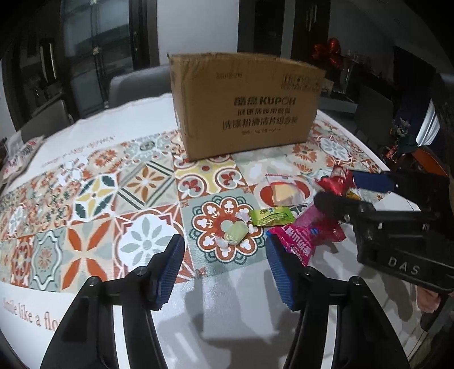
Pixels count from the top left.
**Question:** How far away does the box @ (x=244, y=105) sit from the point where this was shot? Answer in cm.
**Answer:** 21.3 cm.

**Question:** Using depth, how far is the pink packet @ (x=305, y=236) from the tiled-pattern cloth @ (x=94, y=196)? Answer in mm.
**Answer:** Approximately 287 mm.

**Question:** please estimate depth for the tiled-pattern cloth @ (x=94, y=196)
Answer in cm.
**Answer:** Estimated at 21.3 cm.

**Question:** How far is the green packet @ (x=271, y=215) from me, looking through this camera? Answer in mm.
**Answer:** It's about 184 mm away.

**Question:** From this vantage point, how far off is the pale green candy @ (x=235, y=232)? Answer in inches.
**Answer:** Approximately 6.8 in.

